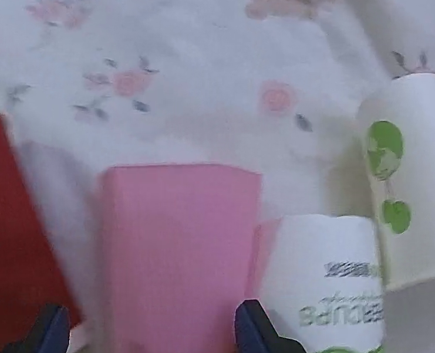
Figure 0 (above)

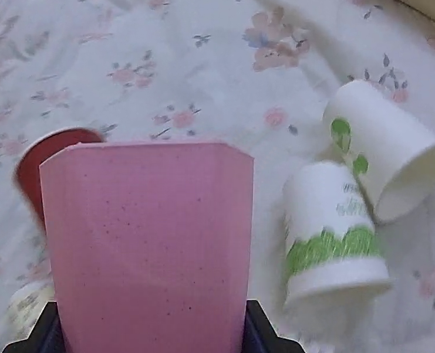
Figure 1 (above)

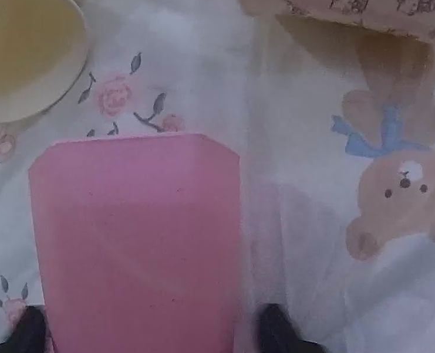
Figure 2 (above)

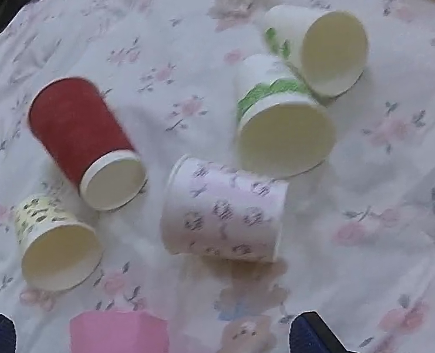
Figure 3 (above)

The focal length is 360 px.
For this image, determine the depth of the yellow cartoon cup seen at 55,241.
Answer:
Close to 26.1 cm.
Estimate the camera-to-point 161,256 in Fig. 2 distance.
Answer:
It's roughly 8.4 cm from the lens.
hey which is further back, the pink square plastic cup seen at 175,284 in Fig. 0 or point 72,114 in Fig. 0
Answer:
The farther one is point 72,114 in Fig. 0.
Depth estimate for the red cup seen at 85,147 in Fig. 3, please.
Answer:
29.2 cm, roughly.
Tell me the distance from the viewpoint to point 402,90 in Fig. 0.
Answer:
Maybe 13.5 cm.
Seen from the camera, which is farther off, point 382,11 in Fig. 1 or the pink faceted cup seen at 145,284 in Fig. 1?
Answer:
Point 382,11 in Fig. 1, I'd say.
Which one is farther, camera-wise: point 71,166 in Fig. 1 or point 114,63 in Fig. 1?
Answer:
That's point 114,63 in Fig. 1.
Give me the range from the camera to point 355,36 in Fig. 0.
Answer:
Point 355,36 in Fig. 0 sits about 18.8 cm away.
